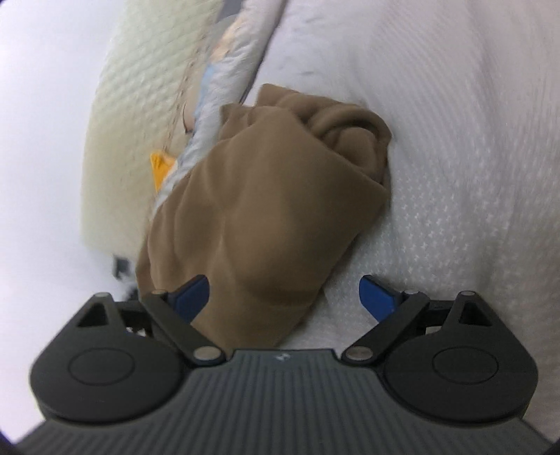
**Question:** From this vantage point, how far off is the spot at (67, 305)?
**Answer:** 108 centimeters

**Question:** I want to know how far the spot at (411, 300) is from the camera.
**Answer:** 8 centimeters

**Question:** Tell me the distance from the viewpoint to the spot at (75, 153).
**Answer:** 82 centimeters

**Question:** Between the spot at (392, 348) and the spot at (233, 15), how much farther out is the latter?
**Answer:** 49 centimeters

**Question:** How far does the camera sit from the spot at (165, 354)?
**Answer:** 5 centimeters

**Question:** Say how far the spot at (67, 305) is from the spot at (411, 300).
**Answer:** 173 centimeters

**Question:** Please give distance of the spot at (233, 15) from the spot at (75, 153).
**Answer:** 85 centimeters

